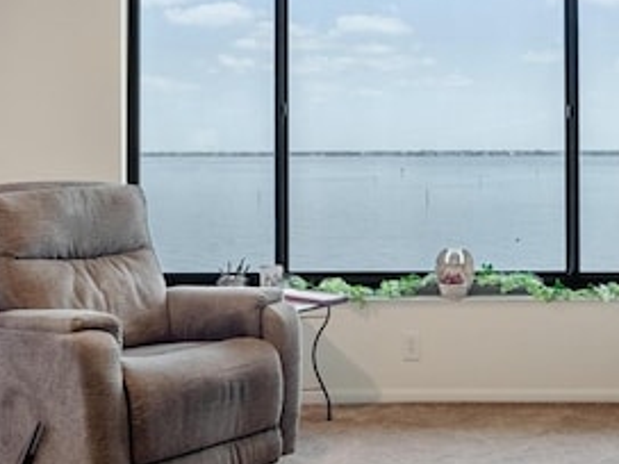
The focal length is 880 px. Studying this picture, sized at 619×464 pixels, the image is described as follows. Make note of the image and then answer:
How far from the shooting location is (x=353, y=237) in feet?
14.5

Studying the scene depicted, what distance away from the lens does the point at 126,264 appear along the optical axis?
3.60 m

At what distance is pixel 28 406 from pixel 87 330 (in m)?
0.34

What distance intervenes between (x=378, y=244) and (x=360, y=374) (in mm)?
645

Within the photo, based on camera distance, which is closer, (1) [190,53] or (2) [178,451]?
(2) [178,451]

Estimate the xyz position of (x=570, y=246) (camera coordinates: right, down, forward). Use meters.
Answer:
(1.30, 0.08, 4.27)

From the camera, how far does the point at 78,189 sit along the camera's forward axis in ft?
11.6

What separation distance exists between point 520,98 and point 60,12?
2.26 meters

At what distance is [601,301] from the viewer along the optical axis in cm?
407

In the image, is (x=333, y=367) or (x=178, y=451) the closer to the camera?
(x=178, y=451)

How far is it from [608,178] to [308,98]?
1551 mm

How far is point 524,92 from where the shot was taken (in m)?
4.25

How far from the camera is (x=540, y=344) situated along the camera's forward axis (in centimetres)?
410

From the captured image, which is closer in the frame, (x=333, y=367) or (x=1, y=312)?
(x=1, y=312)

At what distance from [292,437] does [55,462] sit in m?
0.83

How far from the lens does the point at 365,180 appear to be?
4403mm

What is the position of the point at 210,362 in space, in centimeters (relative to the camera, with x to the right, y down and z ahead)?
(-32, 43, 307)

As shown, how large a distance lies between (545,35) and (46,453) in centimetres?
288

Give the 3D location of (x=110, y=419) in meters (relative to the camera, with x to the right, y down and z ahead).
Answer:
(-0.59, 0.56, 2.81)

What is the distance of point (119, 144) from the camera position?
4332 millimetres

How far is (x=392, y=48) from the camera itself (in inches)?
171
